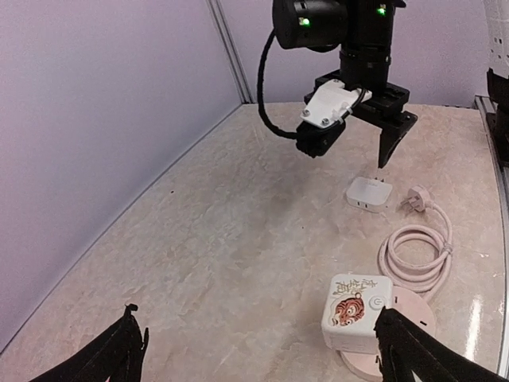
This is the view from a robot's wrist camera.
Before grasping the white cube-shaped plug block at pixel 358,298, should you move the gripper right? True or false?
true
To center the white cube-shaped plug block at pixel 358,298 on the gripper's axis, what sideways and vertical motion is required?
To line the gripper up with the white cube-shaped plug block at pixel 358,298 in its own frame, it should move 8.4 centimeters to the right and 8.3 centimeters down.
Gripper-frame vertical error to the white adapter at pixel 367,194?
The gripper's vertical error to the white adapter at pixel 367,194, expressed in its own frame, is 9.3 centimeters down.
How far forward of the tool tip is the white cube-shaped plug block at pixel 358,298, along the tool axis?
Around 8.7 centimeters forward.
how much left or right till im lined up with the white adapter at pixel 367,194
For the white adapter at pixel 367,194: 16.8 centimeters to the right.
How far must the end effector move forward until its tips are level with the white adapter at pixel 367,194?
29.5 centimeters more.
